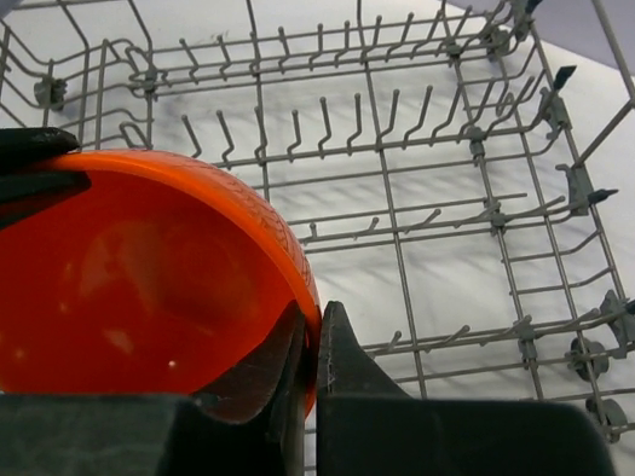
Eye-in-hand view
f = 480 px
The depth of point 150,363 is 0.19 m.
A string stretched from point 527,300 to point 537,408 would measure 0.41 m.
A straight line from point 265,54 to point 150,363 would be 0.42 m long.
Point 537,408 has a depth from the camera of 0.03 m.
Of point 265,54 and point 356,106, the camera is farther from point 265,54.
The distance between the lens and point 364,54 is 0.48 m.
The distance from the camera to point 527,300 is 0.40 m.
